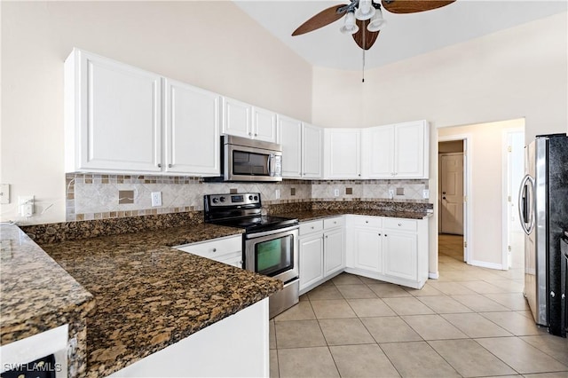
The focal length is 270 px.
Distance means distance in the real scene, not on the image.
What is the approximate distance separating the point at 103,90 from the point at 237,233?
4.42 feet

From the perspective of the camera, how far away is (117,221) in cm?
203

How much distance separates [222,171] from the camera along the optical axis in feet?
8.10

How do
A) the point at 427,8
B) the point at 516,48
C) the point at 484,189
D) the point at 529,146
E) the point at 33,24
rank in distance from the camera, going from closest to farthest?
the point at 33,24 < the point at 427,8 < the point at 529,146 < the point at 516,48 < the point at 484,189

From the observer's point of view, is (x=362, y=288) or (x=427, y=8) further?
(x=362, y=288)

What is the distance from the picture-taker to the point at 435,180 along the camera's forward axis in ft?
11.8

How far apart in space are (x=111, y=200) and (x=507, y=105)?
4246 mm

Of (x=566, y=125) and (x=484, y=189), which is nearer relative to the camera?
(x=566, y=125)

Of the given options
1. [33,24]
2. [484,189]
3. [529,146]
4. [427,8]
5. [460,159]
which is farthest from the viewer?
[460,159]

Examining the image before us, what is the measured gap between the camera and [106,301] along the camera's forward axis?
79 centimetres

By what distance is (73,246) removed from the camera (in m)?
1.60

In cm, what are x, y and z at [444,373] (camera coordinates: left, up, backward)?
(-108, -124, -179)

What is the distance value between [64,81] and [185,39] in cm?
113

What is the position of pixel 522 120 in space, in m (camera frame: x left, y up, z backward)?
(-3.31, 0.95, -3.71)

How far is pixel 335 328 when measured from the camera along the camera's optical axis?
235 centimetres

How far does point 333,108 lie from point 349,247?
6.99 feet

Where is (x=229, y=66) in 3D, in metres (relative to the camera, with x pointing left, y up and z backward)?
(0.60, 1.36, -2.95)

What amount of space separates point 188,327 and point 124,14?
246 cm

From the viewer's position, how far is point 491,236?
4043 mm

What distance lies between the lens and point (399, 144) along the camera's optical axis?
11.9 ft

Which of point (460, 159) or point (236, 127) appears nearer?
point (236, 127)

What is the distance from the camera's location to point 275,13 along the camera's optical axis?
10.0 ft

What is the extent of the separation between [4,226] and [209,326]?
4.97 ft
